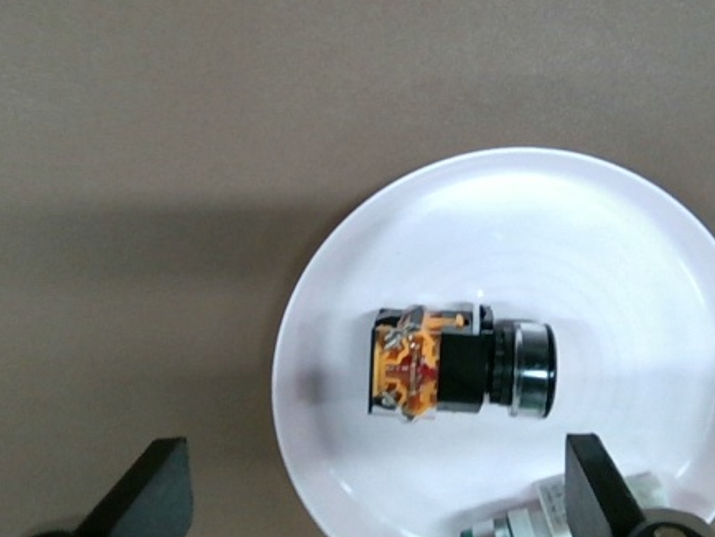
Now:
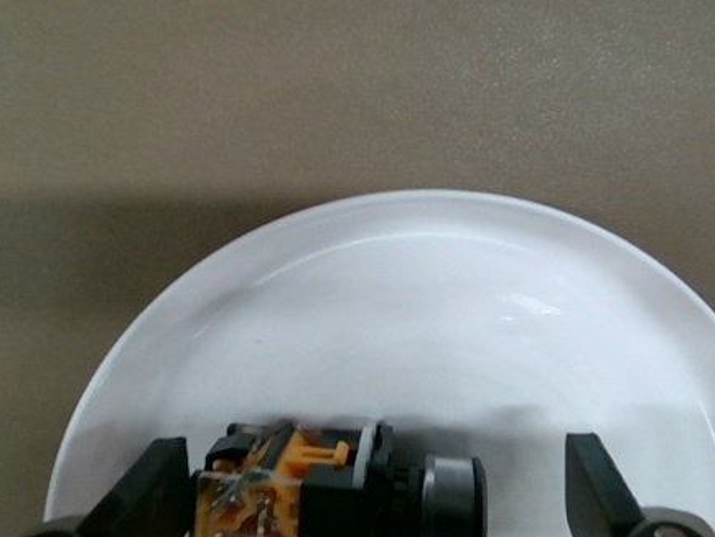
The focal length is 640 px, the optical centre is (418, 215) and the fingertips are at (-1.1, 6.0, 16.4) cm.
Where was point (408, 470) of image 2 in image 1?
[503, 330]
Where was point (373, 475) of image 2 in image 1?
[484, 329]
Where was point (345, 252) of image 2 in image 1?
[454, 192]
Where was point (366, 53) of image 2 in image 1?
[467, 59]
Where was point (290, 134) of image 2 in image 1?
[417, 114]
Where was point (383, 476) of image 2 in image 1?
[489, 333]
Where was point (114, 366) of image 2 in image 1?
[308, 275]
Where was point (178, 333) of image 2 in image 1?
[345, 251]
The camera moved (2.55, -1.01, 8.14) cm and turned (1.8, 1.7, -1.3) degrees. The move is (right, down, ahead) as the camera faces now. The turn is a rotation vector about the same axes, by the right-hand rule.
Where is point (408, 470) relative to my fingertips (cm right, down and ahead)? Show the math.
In image 1: (503, 330)
Lens distortion: small
With the camera's turn undone = (503, 330) rotated by (-1.8, -1.7, 1.3) degrees = (481, 352)
Disparity in y = 352 - 470 = -118 px
Pixels from centre = 352 - 215 = 137 px
Depth = (focal length × move down - pixels from centre × move ahead) / disparity = (640 × (-1.01) - 137 × 8.14) / (-118) = (-646.4 - 1115.18) / (-118) = -1761.58 / (-118) = 14.9 cm
Right of the camera = (x - centre x) × depth / focal length = (408 - 418) × 14.9 / 640 = -0.2 cm
Down from the camera = (y - centre y) × depth / focal length = (470 - 215) × 14.9 / 640 = 5.9 cm
From the fingertips = (right, down, depth) - fingertips = (-0.2, 5.9, 14.9) - (-1.1, 6.0, 16.4) = (0.9, -0.1, -1.5) cm
Is that point where the fingertips would close? yes
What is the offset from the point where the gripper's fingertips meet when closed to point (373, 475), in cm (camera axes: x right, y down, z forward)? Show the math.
In image 1: (484, 329)
Lens distortion: small
With the camera's turn undone = (484, 329) rotated by (-1.8, -1.7, 1.3) degrees = (462, 351)
Disparity in y = 351 - 475 = -124 px
Pixels from centre = 351 - 215 = 136 px
Depth = (focal length × move down - pixels from centre × move ahead) / disparity = (640 × (-1.01) - 136 × 8.14) / (-124) = (-646.4 - 1107.04) / (-124) = -1753.44 / (-124) = 14.1 cm
Right of the camera = (x - centre x) × depth / focal length = (373 - 418) × 14.1 / 640 = -1.0 cm
Down from the camera = (y - centre y) × depth / focal length = (475 - 215) × 14.1 / 640 = 5.7 cm
From the fingertips = (right, down, depth) - fingertips = (-1.0, 5.7, 14.1) - (-1.1, 6.0, 16.4) = (0.1, -0.3, -2.3) cm
Is that point where the fingertips would close? yes
